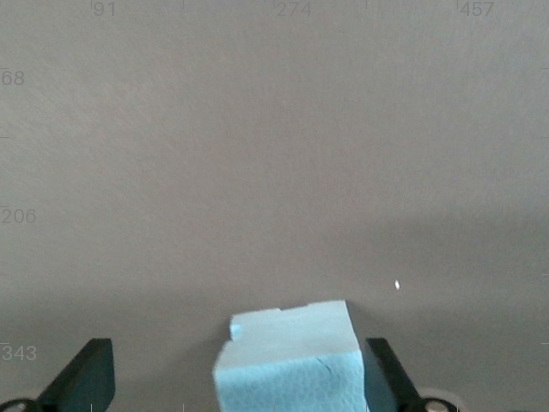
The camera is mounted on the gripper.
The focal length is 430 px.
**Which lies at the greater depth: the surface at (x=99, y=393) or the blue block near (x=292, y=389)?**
blue block near (x=292, y=389)

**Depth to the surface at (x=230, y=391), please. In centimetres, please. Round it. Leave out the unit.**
17

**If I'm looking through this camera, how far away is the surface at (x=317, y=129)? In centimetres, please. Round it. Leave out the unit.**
21

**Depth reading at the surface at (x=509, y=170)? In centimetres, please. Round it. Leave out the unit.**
21

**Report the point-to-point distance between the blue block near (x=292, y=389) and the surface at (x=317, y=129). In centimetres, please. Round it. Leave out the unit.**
12

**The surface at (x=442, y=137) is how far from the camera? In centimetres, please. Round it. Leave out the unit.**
21

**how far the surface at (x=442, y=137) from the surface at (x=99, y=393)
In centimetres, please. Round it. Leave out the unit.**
18

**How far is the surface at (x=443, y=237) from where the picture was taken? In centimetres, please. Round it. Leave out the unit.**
22

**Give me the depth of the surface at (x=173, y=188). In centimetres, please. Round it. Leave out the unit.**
21

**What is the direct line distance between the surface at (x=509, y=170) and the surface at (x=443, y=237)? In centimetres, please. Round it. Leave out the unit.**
5

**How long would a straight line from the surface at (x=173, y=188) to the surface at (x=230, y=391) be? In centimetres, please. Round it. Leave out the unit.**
10

